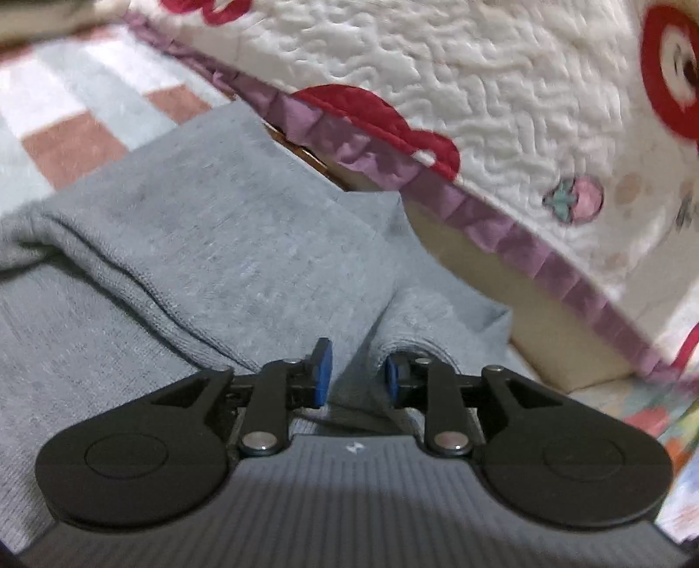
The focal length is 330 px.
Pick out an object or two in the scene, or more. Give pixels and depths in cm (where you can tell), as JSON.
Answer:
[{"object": "quilt", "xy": [480, 88], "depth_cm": 27.4}, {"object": "grey garment", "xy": [209, 244], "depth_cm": 15.8}, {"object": "checked rug", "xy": [65, 130]}, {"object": "purple frill", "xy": [502, 231], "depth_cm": 34.1}]

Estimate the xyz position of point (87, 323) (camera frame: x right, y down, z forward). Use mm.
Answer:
(-115, 24, 105)

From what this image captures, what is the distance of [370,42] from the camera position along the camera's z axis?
0.892 ft

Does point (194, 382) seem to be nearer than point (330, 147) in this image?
Yes

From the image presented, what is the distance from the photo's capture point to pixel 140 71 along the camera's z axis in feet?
0.77

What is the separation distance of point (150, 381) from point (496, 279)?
1.220 ft

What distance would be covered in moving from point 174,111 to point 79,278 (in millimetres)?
197

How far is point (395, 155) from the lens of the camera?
1.081 ft

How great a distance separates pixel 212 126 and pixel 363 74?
0.17 m

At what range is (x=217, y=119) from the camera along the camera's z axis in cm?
21.1

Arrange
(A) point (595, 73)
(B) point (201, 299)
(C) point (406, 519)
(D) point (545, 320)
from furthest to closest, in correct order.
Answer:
(D) point (545, 320)
(A) point (595, 73)
(B) point (201, 299)
(C) point (406, 519)

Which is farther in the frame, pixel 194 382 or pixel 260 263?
pixel 260 263

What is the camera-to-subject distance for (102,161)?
15.8 cm

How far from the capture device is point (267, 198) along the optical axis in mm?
208

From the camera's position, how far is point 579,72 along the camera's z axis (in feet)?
0.76

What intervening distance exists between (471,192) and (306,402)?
0.989ft

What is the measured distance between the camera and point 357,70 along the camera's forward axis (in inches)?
11.42

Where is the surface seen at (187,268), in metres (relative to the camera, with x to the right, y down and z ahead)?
(-0.080, 0.000, 0.143)
